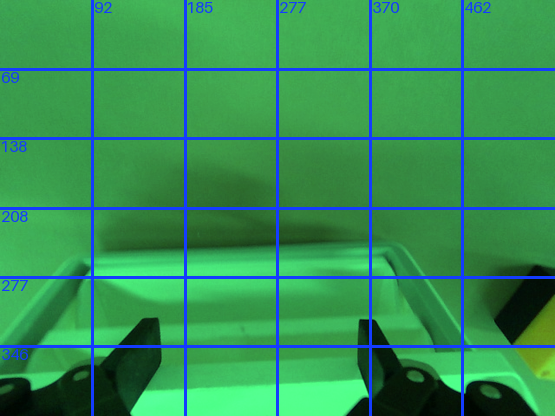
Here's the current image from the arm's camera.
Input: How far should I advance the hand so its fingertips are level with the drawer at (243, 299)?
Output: 13.2 centimetres
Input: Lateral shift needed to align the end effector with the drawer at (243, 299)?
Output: left 2.3 centimetres
